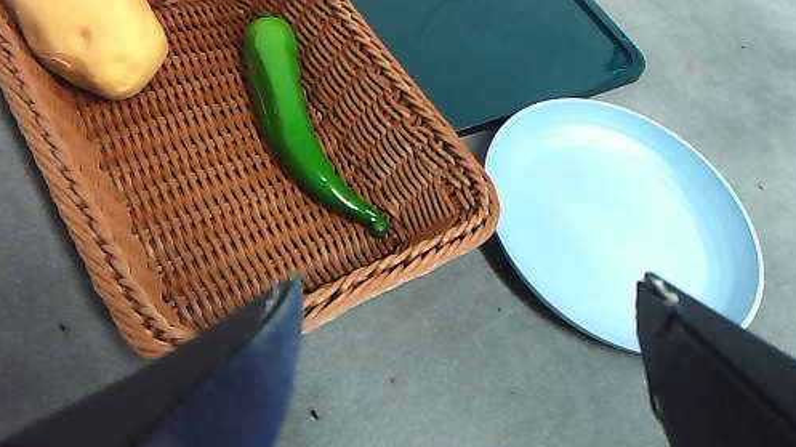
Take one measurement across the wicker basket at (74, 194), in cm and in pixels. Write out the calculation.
Real size ≈ 19.7 cm
Opposite edges: (42, 175), (365, 19)
Size in the image = √((365 - 42)² + (175 - 19)²) = 359 px
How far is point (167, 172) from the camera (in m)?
0.39
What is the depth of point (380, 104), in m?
0.43
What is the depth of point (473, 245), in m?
0.37
